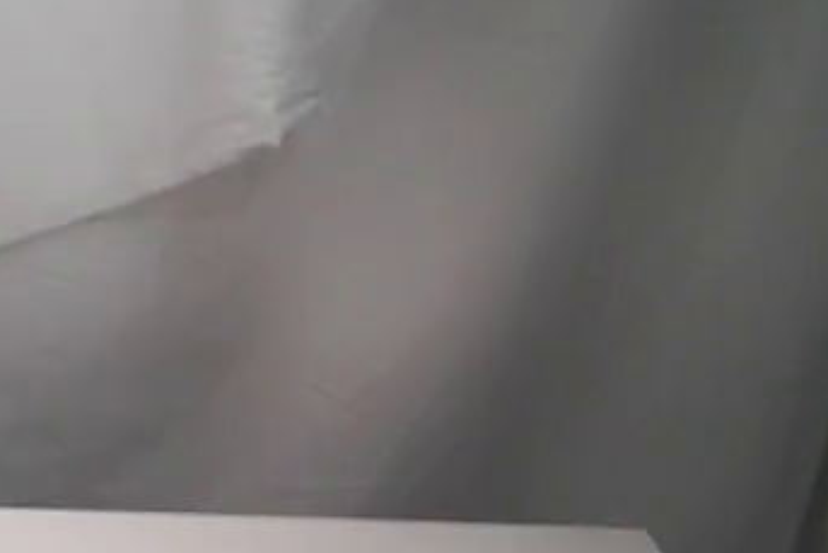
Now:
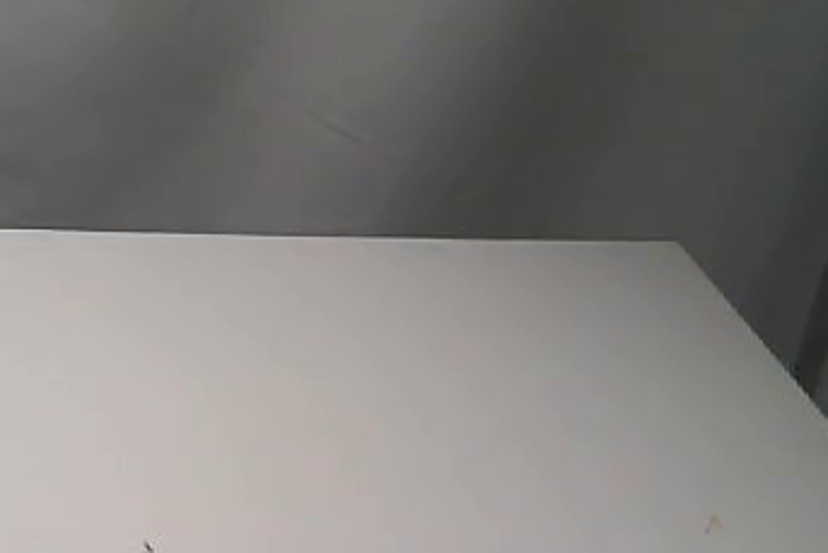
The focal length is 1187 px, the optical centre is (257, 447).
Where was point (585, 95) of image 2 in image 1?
[564, 376]
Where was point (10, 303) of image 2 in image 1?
out of view
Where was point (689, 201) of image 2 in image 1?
[664, 469]
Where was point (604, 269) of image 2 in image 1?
out of view
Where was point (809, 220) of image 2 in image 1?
[777, 488]
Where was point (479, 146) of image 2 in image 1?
[469, 417]
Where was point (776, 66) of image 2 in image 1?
[736, 354]
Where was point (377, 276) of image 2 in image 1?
out of view
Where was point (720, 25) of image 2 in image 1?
[683, 319]
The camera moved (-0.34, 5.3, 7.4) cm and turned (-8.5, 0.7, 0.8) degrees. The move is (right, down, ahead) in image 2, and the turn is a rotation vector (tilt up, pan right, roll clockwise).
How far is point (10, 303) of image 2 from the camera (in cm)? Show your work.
Match in image 1: out of view, so can't triangulate
Estimated depth ~ 57.9 cm
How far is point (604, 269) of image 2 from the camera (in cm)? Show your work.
Match in image 1: out of view, so can't triangulate
Estimated depth ~ 63.8 cm
